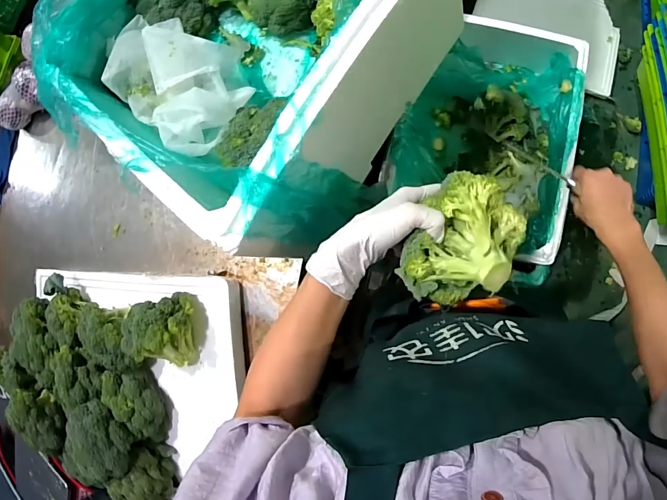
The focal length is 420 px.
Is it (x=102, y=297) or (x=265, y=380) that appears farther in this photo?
(x=102, y=297)

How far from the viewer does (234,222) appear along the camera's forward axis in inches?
14.85

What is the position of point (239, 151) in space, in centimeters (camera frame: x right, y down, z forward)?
(-11.1, -11.1, 47.2)

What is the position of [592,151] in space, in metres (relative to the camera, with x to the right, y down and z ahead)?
(0.835, -0.307, 1.152)

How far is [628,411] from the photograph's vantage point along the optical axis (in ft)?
0.807

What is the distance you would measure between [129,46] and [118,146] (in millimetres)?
208

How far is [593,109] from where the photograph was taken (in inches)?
43.83

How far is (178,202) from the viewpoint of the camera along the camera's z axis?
1.308ft

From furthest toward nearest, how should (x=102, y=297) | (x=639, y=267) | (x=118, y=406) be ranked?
(x=102, y=297) > (x=118, y=406) > (x=639, y=267)

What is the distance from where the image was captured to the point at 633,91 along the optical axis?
3.502 feet

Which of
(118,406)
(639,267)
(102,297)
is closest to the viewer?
(639,267)

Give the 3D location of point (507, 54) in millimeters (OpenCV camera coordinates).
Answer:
(450, -515, 954)

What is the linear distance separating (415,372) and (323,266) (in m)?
0.129

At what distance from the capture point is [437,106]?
100.8 cm

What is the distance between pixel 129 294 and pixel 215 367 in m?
0.201

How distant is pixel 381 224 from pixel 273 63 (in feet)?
1.166

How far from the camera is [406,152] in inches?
35.16

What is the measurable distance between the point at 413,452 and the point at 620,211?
36.1cm

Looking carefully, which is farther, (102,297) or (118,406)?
(102,297)

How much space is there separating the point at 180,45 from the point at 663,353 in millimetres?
691

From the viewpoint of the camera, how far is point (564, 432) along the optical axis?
0.760ft

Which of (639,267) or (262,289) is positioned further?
(262,289)

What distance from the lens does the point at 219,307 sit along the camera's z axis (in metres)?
0.608
